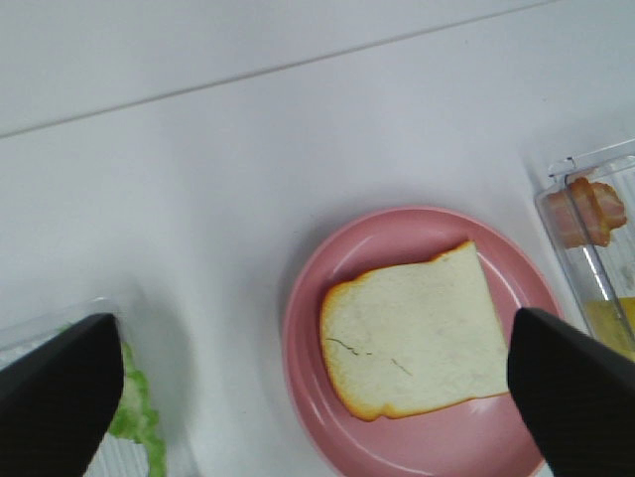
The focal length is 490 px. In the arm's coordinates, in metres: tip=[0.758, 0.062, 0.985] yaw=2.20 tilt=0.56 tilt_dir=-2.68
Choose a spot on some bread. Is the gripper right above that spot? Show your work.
Bread: pixel (413, 342)
Going straight down, the gripper lands at: (272, 321)
Error right in the picture ≈ 0.097 m
Error up in the picture ≈ -0.011 m
Picture right, in the arm's axes = (cos(yaw), sin(yaw)) = (cos(2.20), sin(2.20)) = (-0.589, 0.808)
Picture up, in the arm's axes = (-sin(yaw), cos(yaw)) = (-0.808, -0.589)
Move = error right × picture right + error up × picture up = 0.097 × (-0.589, 0.808) + (-0.011) × (-0.808, -0.589) = (-0.048, 0.085) m
Goal = tip + move = (0.758, 0.062) + (-0.048, 0.085) = (0.710, 0.147) m
Length of the move = √((-0.048)² + 0.085²) = 0.098 m
Lined up (within 0.02 m)? 0.098 ≥ 0.02, so no
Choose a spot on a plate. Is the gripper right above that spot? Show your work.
Plate: pixel (477, 437)
Going straight down, the gripper lands at: (272, 321)
Error right in the picture ≈ 0.151 m
Error up in the picture ≈ -0.079 m
Picture right, in the arm's axes = (cos(yaw), sin(yaw)) = (cos(2.20), sin(2.20)) = (-0.589, 0.808)
Picture up, in the arm's axes = (-sin(yaw), cos(yaw)) = (-0.808, -0.589)
Move = error right × picture right + error up × picture up = 0.151 × (-0.589, 0.808) + (-0.079) × (-0.808, -0.589) = (-0.025, 0.169) m
Goal = tip + move = (0.758, 0.062) + (-0.025, 0.169) = (0.733, 0.231) m
Length of the move = √((-0.025)² + 0.169²) = 0.171 m
Lined up (within 0.02 m)? 0.171 ≥ 0.02, so no
